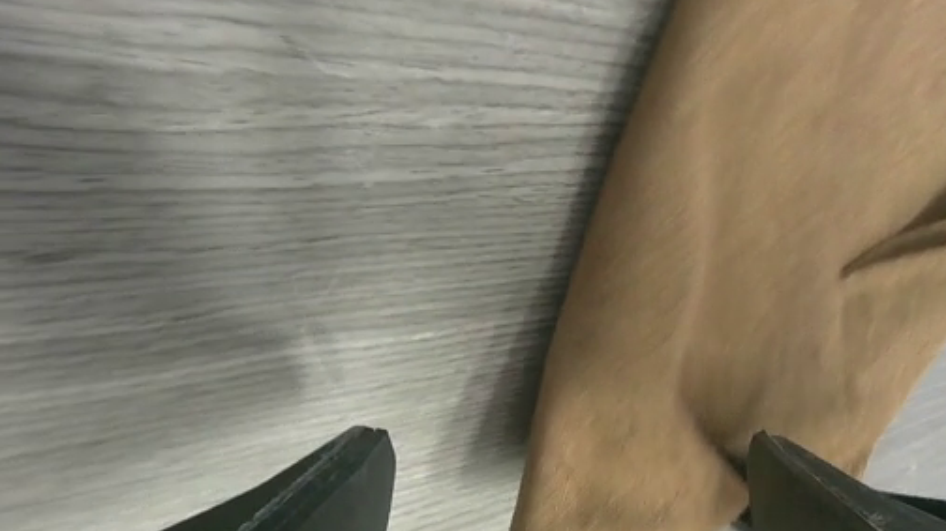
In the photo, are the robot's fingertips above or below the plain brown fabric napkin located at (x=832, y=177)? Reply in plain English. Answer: In the photo, the robot's fingertips are below the plain brown fabric napkin located at (x=832, y=177).
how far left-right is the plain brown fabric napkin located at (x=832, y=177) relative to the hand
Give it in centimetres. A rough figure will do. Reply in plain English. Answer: I need to move sideways to line up with the plain brown fabric napkin, and the move is 9 centimeters right.
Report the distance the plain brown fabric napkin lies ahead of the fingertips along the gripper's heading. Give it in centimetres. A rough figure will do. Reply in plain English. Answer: Ignoring sideways offset, the plain brown fabric napkin is ahead of the fingertips along the tool axis by 12 centimeters.
